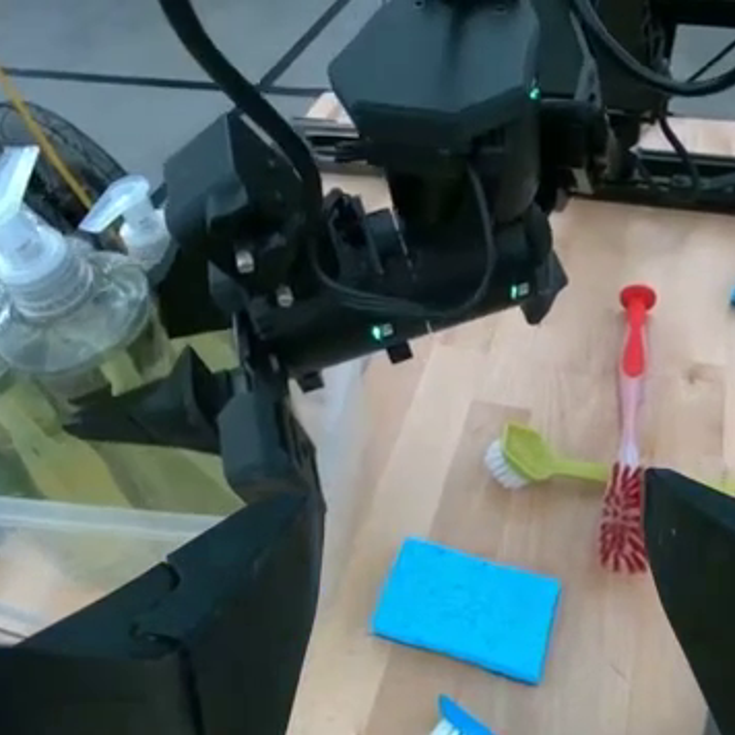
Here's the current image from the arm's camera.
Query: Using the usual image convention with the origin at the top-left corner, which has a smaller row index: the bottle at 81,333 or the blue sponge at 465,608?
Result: the bottle
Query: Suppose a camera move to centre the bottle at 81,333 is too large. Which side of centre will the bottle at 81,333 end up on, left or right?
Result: right
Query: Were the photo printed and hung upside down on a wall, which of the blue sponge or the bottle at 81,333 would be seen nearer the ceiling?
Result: the blue sponge
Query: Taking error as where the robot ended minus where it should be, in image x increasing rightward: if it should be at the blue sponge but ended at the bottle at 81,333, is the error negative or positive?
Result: negative
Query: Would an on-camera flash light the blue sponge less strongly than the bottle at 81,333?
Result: yes
